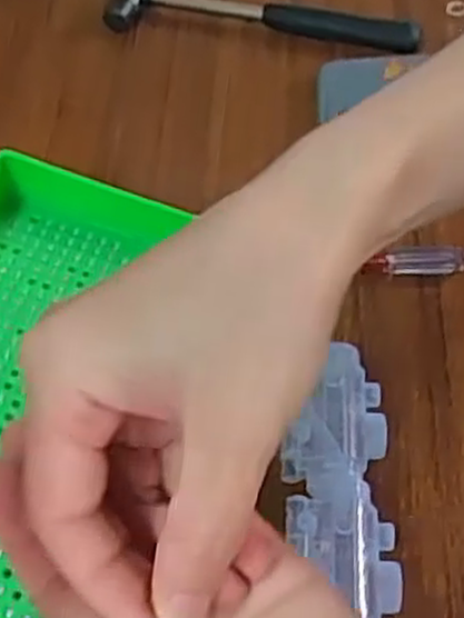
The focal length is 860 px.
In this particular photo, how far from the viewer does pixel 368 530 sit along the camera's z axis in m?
0.339

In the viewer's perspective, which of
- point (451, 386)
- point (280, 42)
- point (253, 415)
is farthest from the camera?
point (280, 42)

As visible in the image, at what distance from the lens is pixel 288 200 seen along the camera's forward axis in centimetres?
22.5

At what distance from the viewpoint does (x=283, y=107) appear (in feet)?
1.755

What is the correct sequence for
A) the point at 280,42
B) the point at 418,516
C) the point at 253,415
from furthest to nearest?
the point at 280,42
the point at 418,516
the point at 253,415

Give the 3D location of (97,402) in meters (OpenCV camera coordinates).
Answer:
(-0.033, 0.024, 0.217)

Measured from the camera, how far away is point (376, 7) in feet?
2.052

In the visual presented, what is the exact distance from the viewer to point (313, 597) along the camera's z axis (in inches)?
9.51

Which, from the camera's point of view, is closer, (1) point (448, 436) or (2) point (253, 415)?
(2) point (253, 415)

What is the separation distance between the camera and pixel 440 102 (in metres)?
0.249

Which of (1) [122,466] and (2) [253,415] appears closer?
(2) [253,415]

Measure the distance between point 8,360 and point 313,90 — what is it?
26.4 cm

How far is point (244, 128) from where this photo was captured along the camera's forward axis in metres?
0.525

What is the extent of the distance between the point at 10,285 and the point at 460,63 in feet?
0.791

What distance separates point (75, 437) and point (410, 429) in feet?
0.681

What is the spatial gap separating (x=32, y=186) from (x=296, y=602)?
0.876ft

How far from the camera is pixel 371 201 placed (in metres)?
0.227

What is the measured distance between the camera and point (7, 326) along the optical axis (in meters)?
0.405

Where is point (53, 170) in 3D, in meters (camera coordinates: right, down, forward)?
(-0.084, -0.065, 0.427)

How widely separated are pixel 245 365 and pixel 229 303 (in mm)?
15

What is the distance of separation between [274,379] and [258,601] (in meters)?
0.078

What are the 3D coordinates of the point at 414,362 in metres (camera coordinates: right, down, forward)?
(0.088, 0.026, 0.409)

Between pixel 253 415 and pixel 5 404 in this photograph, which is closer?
pixel 253 415
